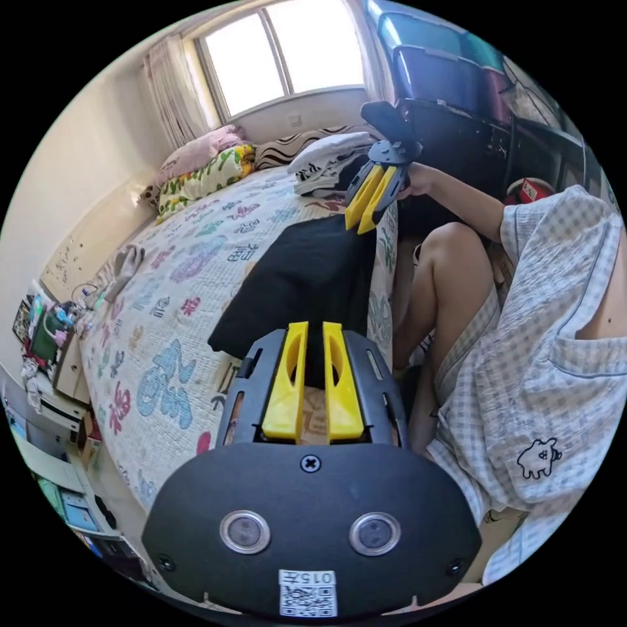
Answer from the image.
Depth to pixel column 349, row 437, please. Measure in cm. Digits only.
6.1
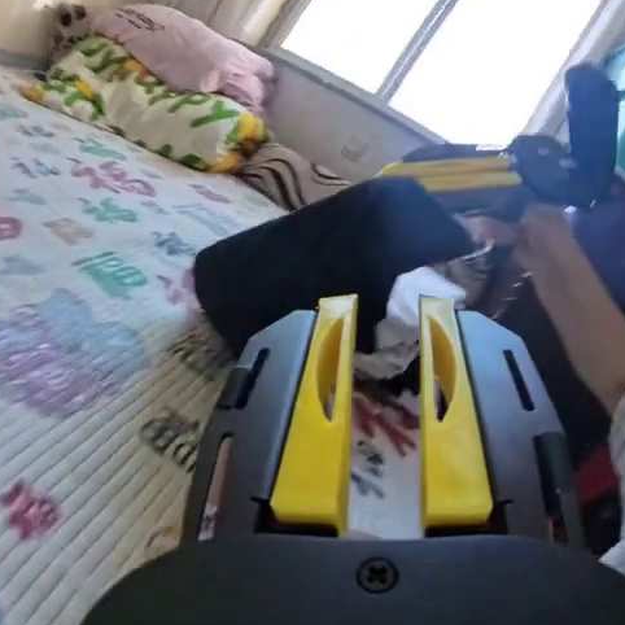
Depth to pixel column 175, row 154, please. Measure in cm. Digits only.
128.7
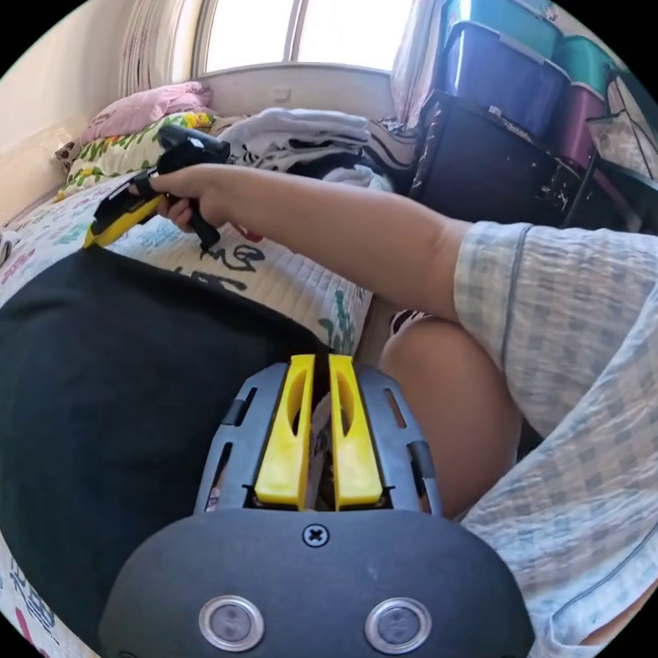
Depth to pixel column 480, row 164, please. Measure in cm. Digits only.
63.7
